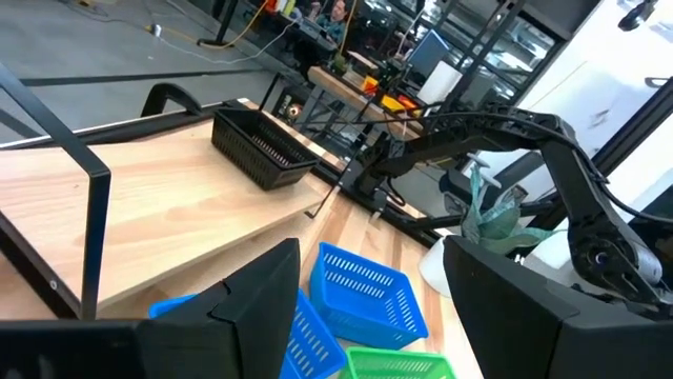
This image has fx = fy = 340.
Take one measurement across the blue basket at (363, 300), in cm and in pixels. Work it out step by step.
Real size ≈ 16.2 cm
Edge pixels: (310, 280), (426, 327)
Size in pixels = √((426 - 310)² + (327 - 280)²) = 125 px
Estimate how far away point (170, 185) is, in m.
0.41
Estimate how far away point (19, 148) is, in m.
0.36
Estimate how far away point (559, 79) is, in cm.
413.5
